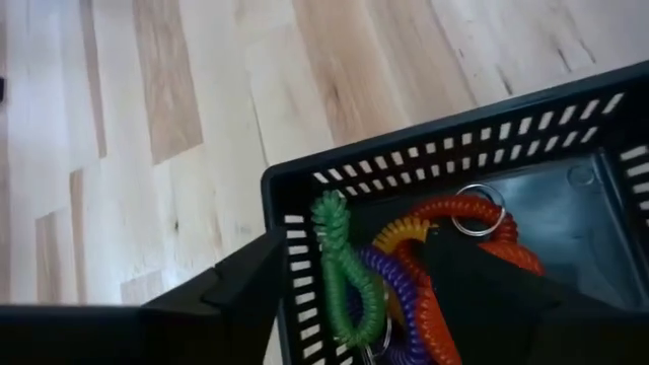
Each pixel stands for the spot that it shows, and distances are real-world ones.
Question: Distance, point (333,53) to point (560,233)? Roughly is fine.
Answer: 15 cm.

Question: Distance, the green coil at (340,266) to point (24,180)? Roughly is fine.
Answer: 31 cm.

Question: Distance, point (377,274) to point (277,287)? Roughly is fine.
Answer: 6 cm.

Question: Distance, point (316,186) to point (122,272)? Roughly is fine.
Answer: 17 cm.

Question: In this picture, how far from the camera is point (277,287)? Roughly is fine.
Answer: 9 cm.

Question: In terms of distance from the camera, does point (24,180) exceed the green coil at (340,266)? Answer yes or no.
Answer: Yes.

